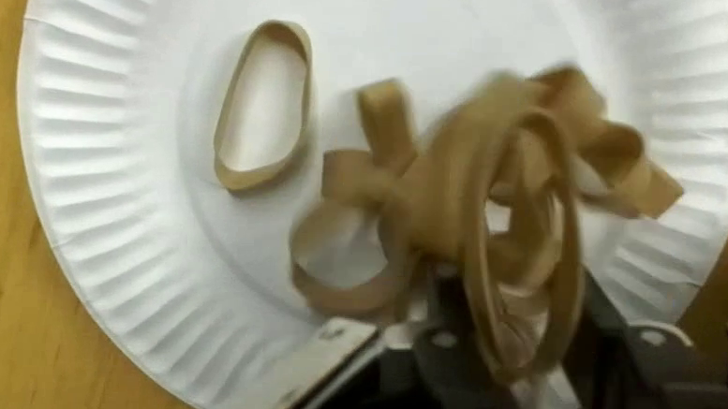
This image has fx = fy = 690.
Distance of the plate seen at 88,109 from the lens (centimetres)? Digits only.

21.6

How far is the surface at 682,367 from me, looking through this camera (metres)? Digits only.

0.120

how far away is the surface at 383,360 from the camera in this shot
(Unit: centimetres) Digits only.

12.2

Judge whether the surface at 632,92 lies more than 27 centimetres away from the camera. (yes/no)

No

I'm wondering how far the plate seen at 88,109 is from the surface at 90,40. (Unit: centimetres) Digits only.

2.0

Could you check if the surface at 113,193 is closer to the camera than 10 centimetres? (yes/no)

No

